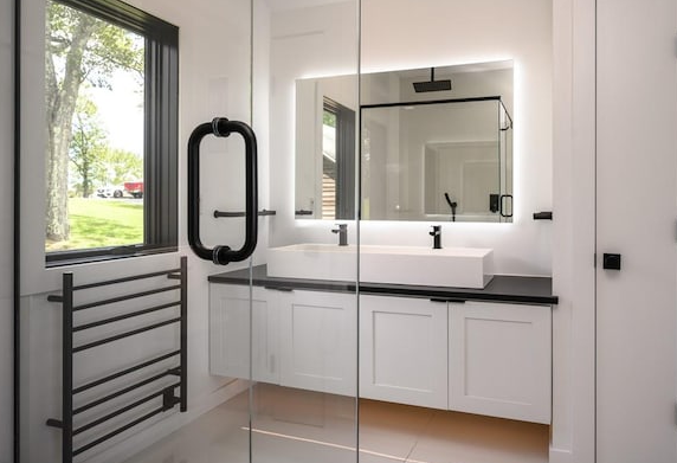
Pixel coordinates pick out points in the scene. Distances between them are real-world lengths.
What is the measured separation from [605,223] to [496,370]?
861mm

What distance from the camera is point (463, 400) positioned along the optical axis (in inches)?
102

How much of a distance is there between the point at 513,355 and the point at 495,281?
0.51 metres

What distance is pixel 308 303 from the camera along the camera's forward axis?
126cm

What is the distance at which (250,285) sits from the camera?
1.20 m

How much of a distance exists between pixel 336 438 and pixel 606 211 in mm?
1725

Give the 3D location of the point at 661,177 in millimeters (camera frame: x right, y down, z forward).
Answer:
(1418, -239, 2256)

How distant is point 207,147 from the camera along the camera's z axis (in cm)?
122

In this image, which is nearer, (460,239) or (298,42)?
(298,42)

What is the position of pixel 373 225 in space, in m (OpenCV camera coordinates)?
(0.23, -0.04, 3.39)

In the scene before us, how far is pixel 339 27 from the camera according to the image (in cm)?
131

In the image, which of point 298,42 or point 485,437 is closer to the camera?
point 298,42

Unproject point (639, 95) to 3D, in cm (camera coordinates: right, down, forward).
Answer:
(134, -61, 228)

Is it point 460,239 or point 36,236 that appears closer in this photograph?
point 36,236

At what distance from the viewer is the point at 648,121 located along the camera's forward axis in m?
2.27

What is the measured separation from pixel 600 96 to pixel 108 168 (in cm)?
210

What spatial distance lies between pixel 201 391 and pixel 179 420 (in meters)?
0.12

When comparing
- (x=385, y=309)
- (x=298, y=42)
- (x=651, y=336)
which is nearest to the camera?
(x=298, y=42)

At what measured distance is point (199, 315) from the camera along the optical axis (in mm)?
1241

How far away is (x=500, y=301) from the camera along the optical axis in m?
2.50

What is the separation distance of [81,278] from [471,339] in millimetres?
1824

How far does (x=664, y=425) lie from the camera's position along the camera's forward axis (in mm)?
2290

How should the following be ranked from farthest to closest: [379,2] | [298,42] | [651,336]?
1. [379,2]
2. [651,336]
3. [298,42]
